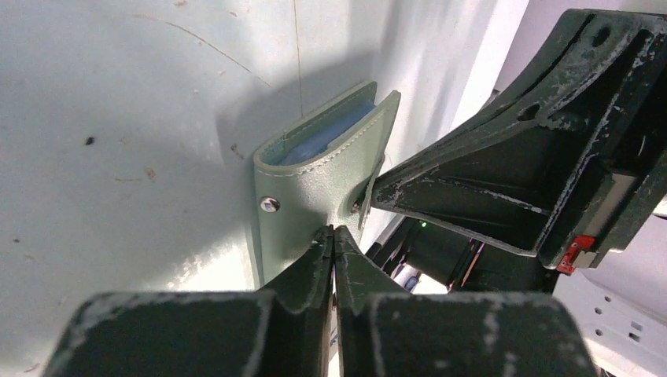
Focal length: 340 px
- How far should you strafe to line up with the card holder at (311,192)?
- 0.007m left
